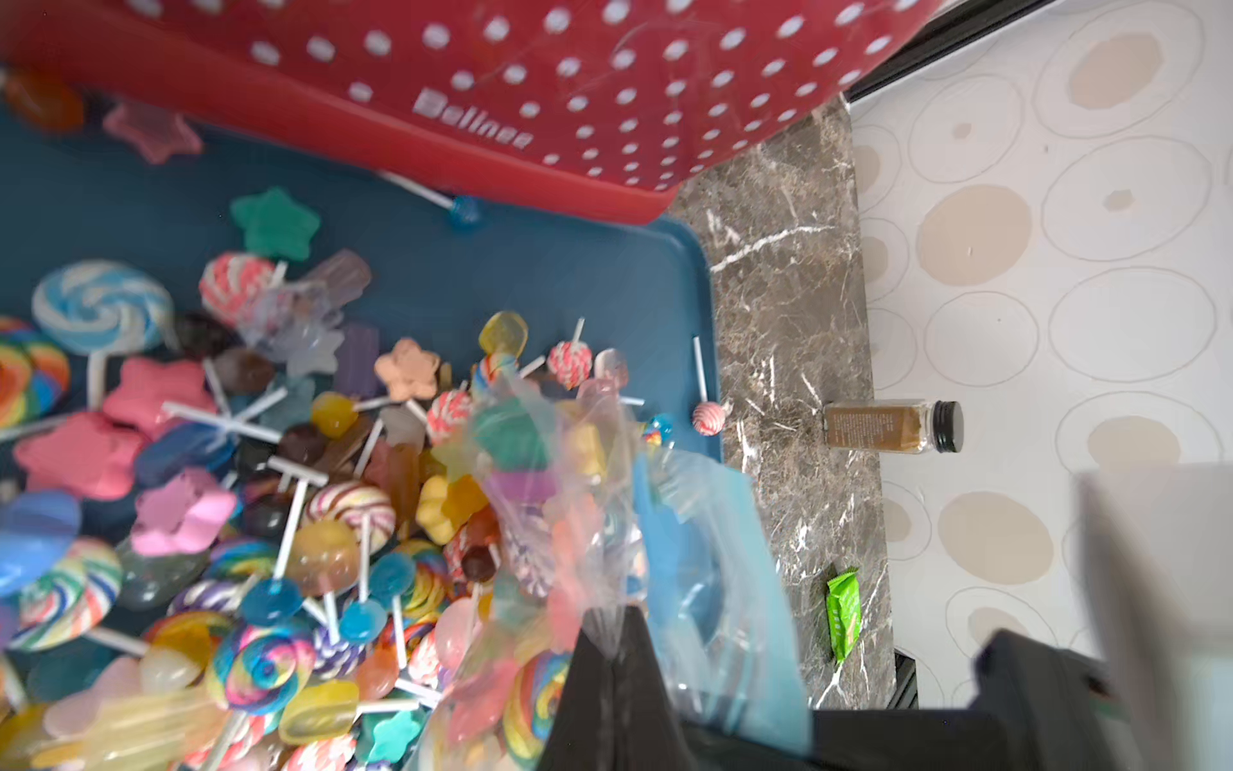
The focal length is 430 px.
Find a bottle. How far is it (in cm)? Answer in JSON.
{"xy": [909, 426], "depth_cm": 38.1}
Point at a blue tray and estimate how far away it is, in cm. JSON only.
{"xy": [652, 314], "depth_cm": 27.8}
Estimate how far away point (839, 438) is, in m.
0.43
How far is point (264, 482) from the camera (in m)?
0.14
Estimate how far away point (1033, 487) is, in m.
0.48
